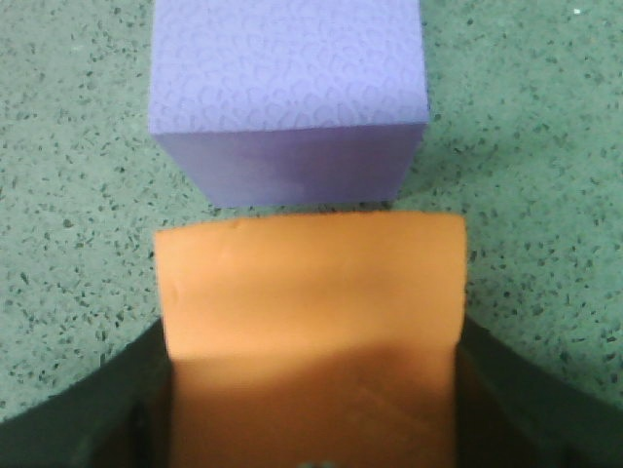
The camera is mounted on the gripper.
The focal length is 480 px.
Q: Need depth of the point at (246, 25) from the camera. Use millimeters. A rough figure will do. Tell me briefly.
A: Close to 108 mm.
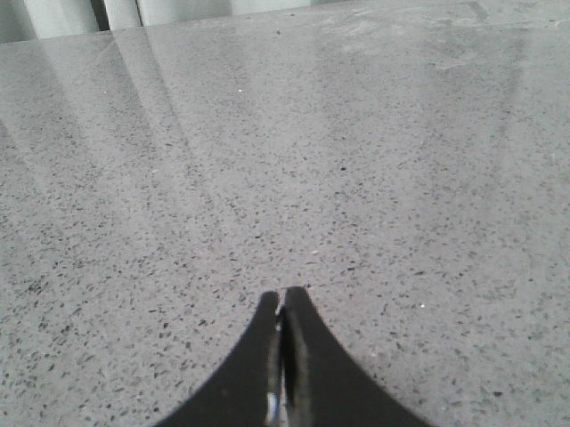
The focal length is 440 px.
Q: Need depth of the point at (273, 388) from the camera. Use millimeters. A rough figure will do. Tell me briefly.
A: Close to 71 mm.
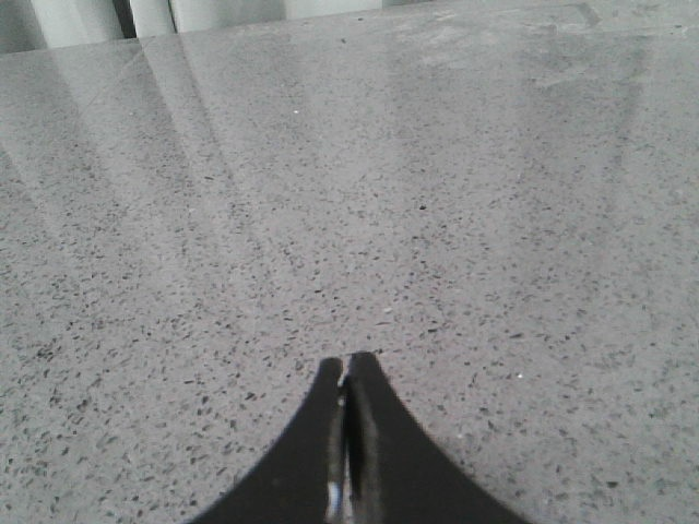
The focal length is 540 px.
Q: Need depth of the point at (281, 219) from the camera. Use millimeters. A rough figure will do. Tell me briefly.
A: Close to 262 mm.
